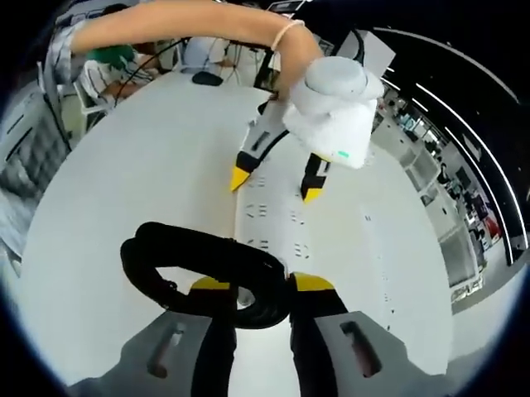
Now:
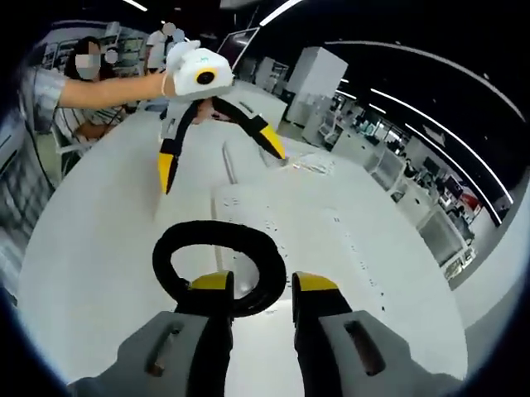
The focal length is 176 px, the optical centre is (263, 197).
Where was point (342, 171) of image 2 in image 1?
[380, 164]
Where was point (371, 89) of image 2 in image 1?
[416, 84]
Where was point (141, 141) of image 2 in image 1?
[168, 105]
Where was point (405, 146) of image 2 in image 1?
[441, 150]
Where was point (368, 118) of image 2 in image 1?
[409, 112]
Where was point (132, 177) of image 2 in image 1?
[153, 144]
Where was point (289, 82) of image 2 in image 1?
hidden
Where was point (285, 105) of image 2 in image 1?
hidden
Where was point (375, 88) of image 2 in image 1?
[420, 84]
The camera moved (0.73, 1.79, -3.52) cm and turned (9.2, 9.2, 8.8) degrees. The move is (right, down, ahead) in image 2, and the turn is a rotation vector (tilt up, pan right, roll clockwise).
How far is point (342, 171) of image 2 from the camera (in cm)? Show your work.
Same point in image 1: (380, 164)
Lens distortion: too large to triangulate
Depth ≈ 68.6 cm
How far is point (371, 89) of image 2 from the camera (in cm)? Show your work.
Same point in image 1: (416, 84)
Lens distortion: too large to triangulate
Depth ≈ 362.8 cm
